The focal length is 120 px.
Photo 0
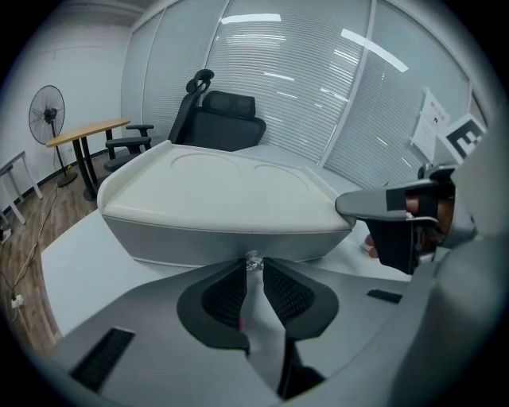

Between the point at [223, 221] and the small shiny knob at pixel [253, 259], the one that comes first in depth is the point at [223, 221].
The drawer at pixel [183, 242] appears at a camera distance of 7.6 centimeters.
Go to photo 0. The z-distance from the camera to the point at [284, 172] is 16.9 centimeters.
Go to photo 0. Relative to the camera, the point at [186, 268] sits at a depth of 11.3 centimeters.
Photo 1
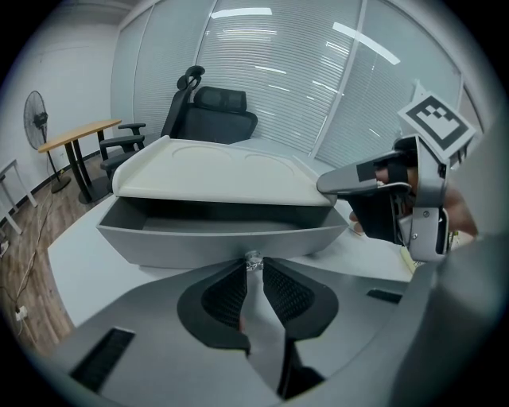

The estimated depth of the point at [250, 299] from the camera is 9.3 centimeters.
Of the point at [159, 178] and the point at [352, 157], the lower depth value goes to the point at [159, 178].
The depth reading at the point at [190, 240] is 8.6 centimeters.
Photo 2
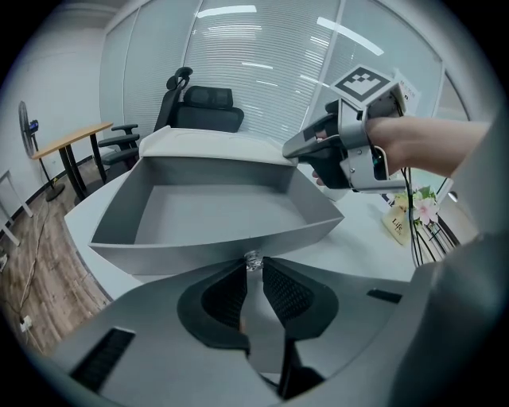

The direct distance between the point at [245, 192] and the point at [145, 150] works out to 15.9 centimeters.
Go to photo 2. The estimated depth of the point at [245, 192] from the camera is 20.3 centimeters.
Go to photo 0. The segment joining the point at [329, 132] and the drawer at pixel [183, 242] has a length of 88.1 centimeters.
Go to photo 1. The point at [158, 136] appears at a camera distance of 102.7 centimeters.
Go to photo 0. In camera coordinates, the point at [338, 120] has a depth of 56.1 centimeters.
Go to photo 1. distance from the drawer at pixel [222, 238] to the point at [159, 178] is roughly 7.8 centimeters
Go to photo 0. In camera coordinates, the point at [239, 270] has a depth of 8.5 centimeters.
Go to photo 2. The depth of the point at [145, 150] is 11.6 centimeters.
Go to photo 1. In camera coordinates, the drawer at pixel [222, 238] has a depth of 9.3 centimeters.
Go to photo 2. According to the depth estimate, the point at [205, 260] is 10.4 centimeters from the camera.
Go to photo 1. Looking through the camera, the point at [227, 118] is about 67.1 centimeters away.
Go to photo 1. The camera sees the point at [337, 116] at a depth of 57.3 centimeters.
